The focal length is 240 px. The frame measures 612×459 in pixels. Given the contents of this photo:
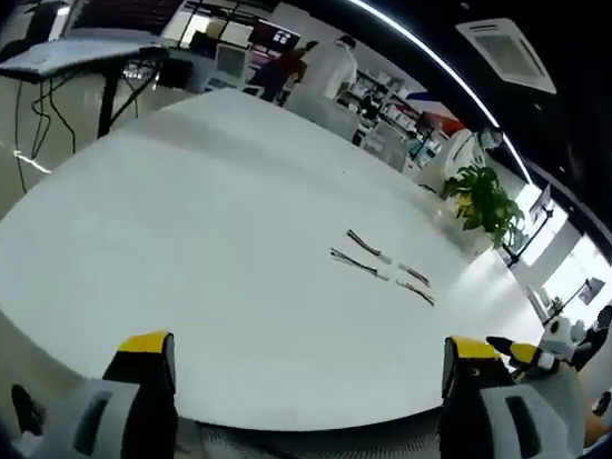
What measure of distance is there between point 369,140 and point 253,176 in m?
2.858

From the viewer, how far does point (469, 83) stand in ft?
9.297

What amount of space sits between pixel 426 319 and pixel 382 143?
9.630 ft

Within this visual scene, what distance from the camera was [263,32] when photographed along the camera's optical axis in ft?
8.450

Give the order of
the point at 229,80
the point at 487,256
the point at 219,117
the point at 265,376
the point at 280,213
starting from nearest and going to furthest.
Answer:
1. the point at 265,376
2. the point at 280,213
3. the point at 219,117
4. the point at 487,256
5. the point at 229,80

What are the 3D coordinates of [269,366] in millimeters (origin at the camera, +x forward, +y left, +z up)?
(158, 29, -105)

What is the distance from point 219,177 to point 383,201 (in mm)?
451

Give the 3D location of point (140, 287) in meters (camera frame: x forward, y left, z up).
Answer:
(0.148, 0.131, -0.045)

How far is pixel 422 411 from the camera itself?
16.8cm

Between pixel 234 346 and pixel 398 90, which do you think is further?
pixel 398 90

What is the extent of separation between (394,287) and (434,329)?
0.309 feet

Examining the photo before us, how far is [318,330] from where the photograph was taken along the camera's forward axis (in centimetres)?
20.7

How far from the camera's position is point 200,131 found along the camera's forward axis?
1.345 feet

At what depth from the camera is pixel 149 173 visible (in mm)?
248

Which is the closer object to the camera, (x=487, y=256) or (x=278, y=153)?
(x=278, y=153)

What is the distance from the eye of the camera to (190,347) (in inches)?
5.44

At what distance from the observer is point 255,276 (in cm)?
22.1

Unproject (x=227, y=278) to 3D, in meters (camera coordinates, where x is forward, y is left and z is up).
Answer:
(0.203, 0.071, -0.044)

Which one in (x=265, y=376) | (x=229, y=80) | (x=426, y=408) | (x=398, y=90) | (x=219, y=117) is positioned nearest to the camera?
(x=265, y=376)

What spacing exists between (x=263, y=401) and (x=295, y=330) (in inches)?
2.92

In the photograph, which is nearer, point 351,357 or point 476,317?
point 351,357

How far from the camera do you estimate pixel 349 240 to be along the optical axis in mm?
363

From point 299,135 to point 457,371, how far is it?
0.784m
